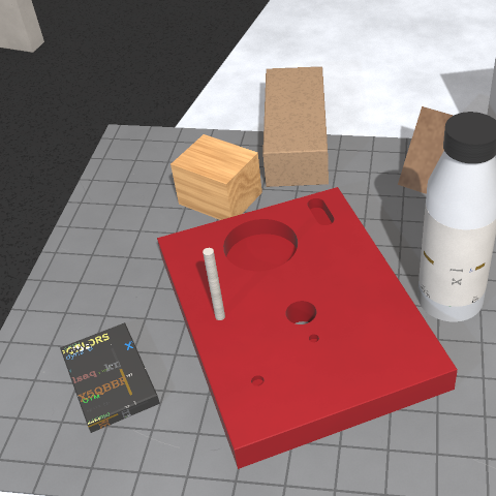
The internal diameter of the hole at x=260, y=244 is 5.1 centimeters.
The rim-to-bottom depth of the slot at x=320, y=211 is 0.9 centimeters.
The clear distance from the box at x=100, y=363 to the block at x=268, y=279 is 3.0 centimeters.
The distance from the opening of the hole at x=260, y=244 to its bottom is 1.4 centimeters.
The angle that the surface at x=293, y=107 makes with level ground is 0 degrees.
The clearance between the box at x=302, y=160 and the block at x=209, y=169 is 0.7 centimeters.
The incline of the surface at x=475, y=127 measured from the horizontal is 0 degrees.
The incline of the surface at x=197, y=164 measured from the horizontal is 0 degrees.
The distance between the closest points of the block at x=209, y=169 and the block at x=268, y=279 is 1.4 centimeters.
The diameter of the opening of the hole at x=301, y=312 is 1.9 centimeters.
